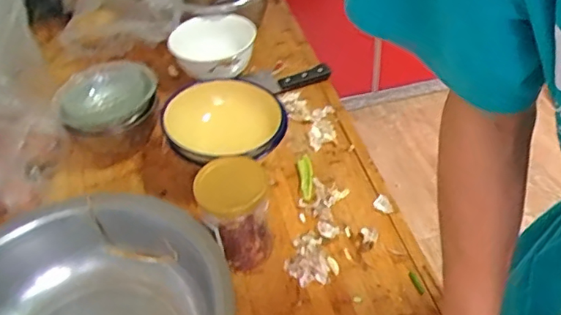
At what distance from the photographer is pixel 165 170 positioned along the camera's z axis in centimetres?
76.0

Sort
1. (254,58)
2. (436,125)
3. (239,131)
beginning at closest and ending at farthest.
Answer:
(239,131) < (254,58) < (436,125)

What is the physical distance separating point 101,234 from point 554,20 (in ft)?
1.748

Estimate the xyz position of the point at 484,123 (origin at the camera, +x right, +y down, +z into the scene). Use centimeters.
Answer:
(15.9, -2.7, 40.2)

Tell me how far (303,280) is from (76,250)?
0.920 feet

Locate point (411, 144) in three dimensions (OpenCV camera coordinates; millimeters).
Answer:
(450, -44, 1771)

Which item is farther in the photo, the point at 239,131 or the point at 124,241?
the point at 239,131

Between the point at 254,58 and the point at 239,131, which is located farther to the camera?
the point at 254,58

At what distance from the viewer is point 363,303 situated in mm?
607

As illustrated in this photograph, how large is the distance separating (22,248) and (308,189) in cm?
37.1

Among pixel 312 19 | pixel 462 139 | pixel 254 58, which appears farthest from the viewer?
pixel 312 19

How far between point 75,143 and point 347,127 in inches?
16.48

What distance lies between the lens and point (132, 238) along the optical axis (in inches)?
24.60

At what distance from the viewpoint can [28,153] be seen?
71.4 cm

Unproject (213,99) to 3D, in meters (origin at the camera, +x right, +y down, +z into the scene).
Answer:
(-0.097, -0.084, 0.746)

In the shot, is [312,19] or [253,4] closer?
[253,4]

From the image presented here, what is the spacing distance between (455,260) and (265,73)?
1.961 ft

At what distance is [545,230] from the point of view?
509 mm

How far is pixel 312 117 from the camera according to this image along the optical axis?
32.43 inches

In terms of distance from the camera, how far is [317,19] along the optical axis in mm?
1651

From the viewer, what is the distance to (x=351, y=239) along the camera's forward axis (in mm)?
670

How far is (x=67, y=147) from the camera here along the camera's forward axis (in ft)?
2.511

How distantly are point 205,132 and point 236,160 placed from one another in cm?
12.5
